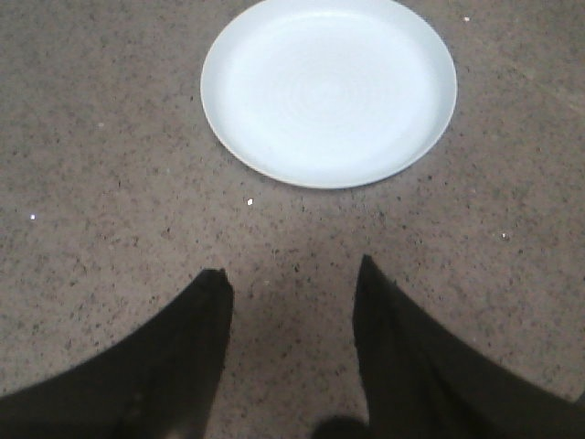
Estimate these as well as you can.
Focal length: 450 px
(1) The point at (111, 242) vs the point at (92, 68), which is nearer the lens?
A) the point at (111, 242)
B) the point at (92, 68)
Solution: A)
(2) Who's closer to the camera, the point at (224, 121) or the point at (79, 38)?
A) the point at (224, 121)
B) the point at (79, 38)
Solution: A)
(3) Could you estimate how far the point at (82, 316) is from the camera?
A) 132 millimetres
B) 277 millimetres
C) 191 millimetres
D) 91 millimetres
Solution: B)
(4) The point at (193, 68): less than 850 millimetres from camera?
A) No
B) Yes
Solution: B)
(5) What's the z-distance of the point at (132, 84) from the camera?
A) 192 millimetres
B) 355 millimetres
Solution: B)
